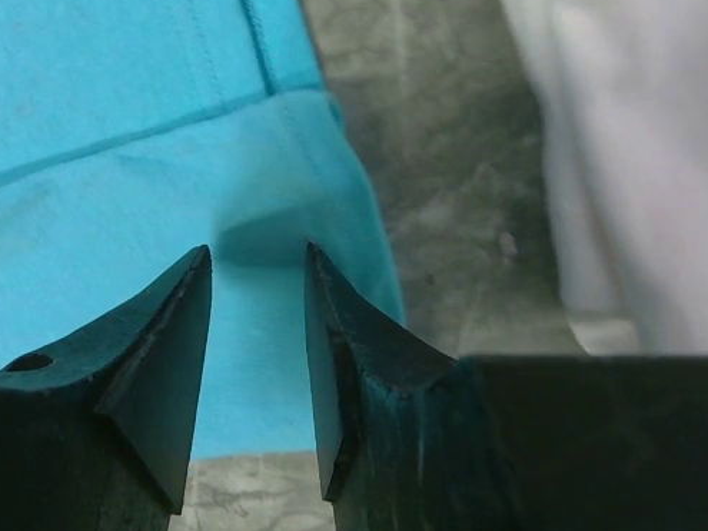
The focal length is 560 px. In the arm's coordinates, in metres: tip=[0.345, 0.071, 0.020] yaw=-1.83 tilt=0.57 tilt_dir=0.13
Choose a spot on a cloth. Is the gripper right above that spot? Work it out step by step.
Cloth: at (66, 82)
Where the gripper would land: (263, 250)
Gap right in the picture ≈ -0.054 m
Gap up in the picture ≈ 0.045 m
Picture right, in the arm's axes = (cos(yaw), sin(yaw)) = (cos(-1.83), sin(-1.83)) = (-0.256, -0.967)
Picture up, in the arm's axes = (-sin(yaw), cos(yaw)) = (0.967, -0.256)
Move = gap right · picture right + gap up · picture up = -0.054 · (-0.256, -0.967) + 0.045 · (0.967, -0.256) = (0.057, 0.041) m
New position = tip + move = (0.345, 0.071) + (0.057, 0.041) = (0.402, 0.112) m
Distance to move = √(0.057² + 0.041²) = 0.070 m
Lined up (within 0.02 m)? 0.070 ≥ 0.02, so no
